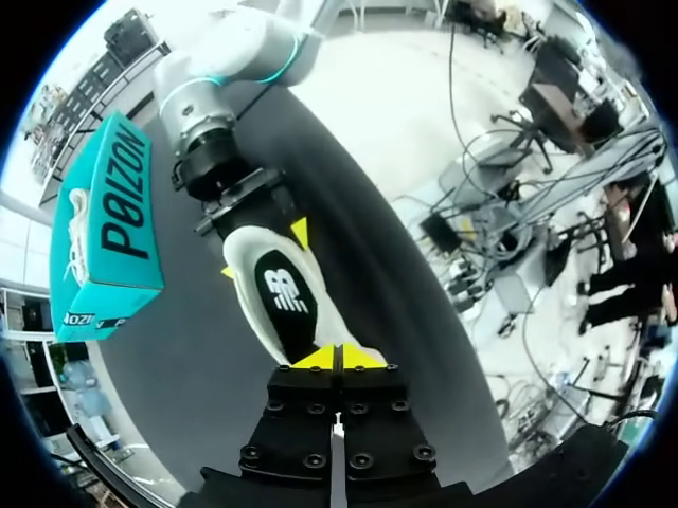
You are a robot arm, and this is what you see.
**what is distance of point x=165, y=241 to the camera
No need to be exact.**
30 centimetres

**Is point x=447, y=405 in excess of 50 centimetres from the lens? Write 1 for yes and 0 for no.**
0

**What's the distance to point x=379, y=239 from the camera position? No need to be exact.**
29 centimetres

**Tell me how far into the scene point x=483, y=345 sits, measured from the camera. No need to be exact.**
96 centimetres

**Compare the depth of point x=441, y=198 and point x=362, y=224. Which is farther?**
point x=441, y=198

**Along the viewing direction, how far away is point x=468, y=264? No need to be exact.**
90 centimetres

